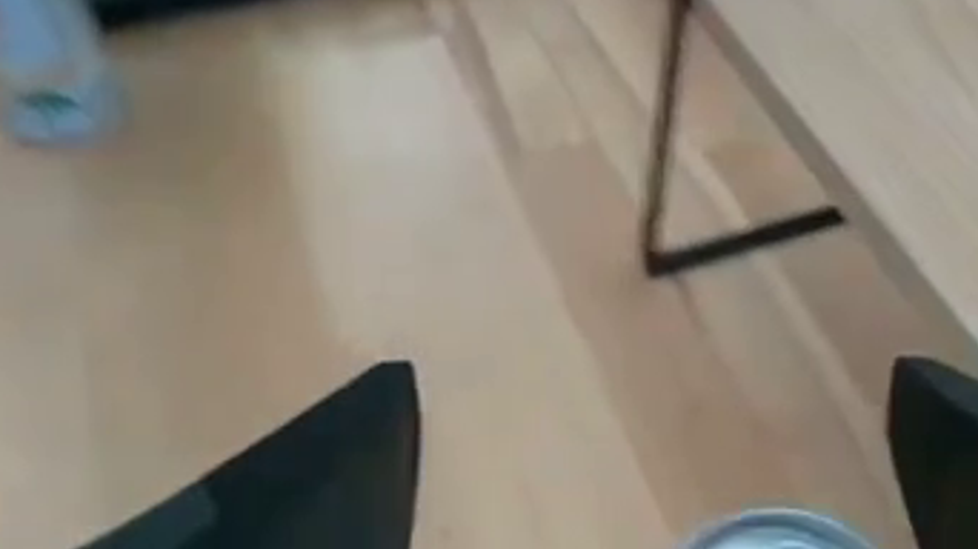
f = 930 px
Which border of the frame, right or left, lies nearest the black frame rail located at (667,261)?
Right.

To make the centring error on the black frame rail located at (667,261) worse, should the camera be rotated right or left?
Left.

